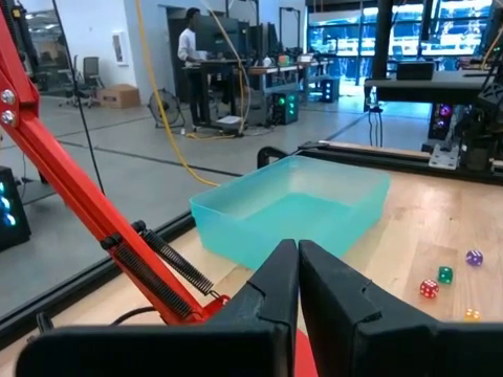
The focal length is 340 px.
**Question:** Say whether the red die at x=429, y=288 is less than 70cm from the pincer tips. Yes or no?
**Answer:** yes

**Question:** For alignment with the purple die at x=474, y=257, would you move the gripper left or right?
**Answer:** right

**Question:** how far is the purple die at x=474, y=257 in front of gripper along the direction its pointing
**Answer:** 255mm

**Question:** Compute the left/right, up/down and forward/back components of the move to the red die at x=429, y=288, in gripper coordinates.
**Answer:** right by 160mm, then down by 161mm, then forward by 202mm

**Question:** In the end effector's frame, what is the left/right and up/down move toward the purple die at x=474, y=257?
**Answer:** right by 237mm, then down by 155mm

